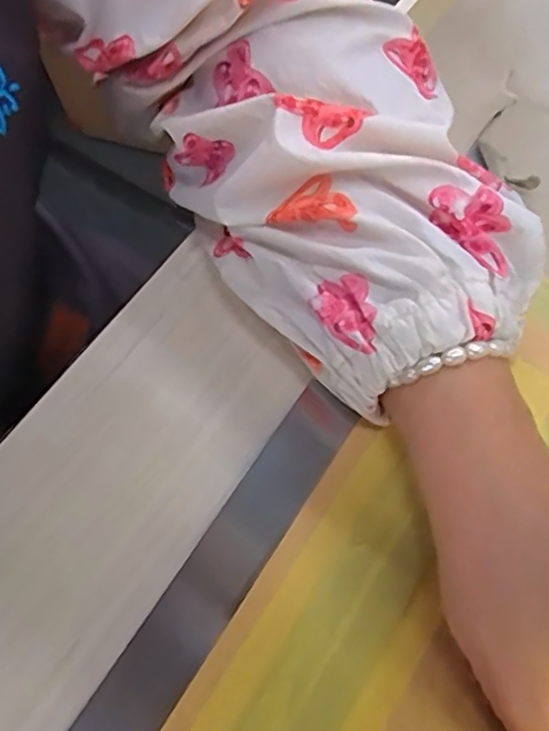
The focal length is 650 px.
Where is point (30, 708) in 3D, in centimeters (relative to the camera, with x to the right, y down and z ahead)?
(-7.0, 9.9, 20.2)

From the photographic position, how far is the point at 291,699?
19.6 cm

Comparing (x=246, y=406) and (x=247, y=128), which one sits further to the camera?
(x=246, y=406)

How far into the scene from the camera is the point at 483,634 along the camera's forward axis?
0.167 meters

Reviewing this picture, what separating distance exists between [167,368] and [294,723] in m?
0.120

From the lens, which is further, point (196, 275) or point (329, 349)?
point (196, 275)

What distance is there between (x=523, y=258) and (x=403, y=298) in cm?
4.7

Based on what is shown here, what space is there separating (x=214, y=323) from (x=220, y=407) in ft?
0.110

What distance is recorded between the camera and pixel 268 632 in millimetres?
204

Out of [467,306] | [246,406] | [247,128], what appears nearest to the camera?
[467,306]

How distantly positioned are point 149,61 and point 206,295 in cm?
8.6

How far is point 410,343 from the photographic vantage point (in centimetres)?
18.1

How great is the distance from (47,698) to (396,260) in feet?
0.534

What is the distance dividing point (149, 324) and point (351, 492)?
0.323ft

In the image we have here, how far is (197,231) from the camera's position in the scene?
257 mm

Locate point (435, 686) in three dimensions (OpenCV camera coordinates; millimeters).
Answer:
(48, 94, 196)

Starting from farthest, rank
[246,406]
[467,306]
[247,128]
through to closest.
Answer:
[246,406]
[247,128]
[467,306]

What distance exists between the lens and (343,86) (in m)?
0.193

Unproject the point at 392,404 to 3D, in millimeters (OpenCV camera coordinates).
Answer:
(36, 11, 195)

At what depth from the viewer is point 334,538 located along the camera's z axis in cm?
21.3

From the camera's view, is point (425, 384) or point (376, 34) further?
point (376, 34)

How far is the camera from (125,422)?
23.4cm

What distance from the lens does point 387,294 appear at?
0.610ft
